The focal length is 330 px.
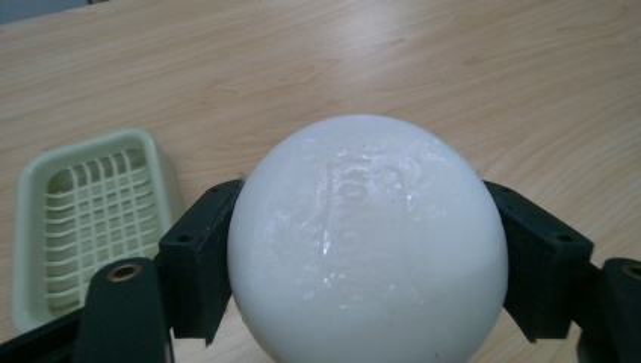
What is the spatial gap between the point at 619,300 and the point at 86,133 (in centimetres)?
32.3

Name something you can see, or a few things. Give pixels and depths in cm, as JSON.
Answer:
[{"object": "wooden tabletop", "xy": [454, 68], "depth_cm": 30.2}, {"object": "pale green slotted plastic tray", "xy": [91, 210], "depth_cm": 21.1}]

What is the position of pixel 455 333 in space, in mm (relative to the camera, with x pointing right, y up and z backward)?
(26, -29, -63)

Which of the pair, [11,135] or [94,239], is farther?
[11,135]

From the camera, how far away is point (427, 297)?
63 mm

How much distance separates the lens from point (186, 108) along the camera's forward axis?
0.909 feet

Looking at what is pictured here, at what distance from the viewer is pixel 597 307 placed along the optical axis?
6.2 cm

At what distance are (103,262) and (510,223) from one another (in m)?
0.214

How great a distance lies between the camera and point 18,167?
0.810 feet

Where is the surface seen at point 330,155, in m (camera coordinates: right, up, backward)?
(0.002, 0.006, -0.075)

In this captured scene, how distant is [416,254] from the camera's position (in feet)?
0.214

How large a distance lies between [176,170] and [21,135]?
13.5 centimetres

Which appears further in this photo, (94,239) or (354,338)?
(94,239)

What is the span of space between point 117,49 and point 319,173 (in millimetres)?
334

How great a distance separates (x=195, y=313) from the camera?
0.068m

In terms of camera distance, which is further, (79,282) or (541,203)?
(541,203)

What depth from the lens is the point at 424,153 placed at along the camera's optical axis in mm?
75

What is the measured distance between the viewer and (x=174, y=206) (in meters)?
0.207
